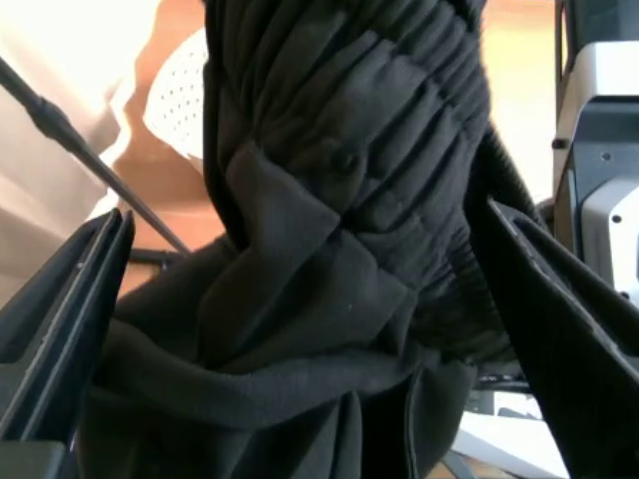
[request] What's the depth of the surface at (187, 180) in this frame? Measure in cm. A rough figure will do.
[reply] Around 130 cm.
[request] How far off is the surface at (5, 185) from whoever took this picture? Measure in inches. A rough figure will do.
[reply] Around 31 in.
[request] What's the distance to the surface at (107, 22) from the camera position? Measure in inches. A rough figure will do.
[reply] Around 45 in.
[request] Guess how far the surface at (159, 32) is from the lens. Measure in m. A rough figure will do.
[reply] Around 1.38 m.
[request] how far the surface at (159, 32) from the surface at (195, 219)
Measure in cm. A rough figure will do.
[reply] Around 61 cm.
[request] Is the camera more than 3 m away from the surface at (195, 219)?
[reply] No.
